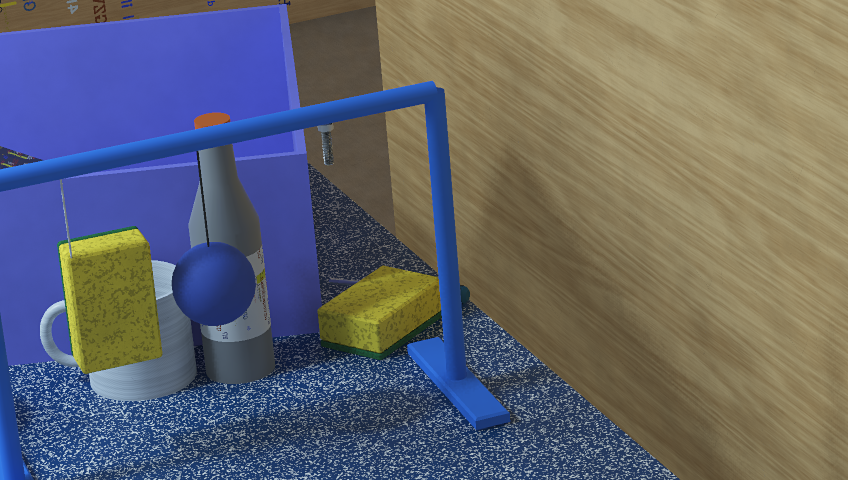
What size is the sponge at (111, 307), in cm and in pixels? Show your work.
Real size ≈ 10.8 cm
Edge pixels: (101, 232), (119, 366)
Size in the image = √((119 − 101)² + (366 − 232)²) = 135 px
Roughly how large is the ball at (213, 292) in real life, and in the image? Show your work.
Real size ≈ 6.6 cm
Edge pixels: (213, 242), (213, 325)
Size in the image = 325 − 242 = 83 px
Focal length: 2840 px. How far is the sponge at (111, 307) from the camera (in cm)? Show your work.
Depth = focal length × real size / size in the image = 2840 × 10.8 / 135 = 227.2 cm
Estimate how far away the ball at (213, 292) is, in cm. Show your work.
Depth = focal length × real size / size in the image = 2840 × 6.6 / 83 = 225.8 cm
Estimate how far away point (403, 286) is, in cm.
248.4
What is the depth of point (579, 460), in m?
2.246
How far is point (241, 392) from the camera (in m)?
2.402
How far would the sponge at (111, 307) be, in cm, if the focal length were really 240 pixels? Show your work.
Depth = focal length × real size / size in the image = 240 × 10.8 / 135 = 19.2 cm
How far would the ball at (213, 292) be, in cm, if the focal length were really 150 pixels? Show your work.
Depth = focal length × real size / size in the image = 150 × 6.6 / 83 = 11.9 cm
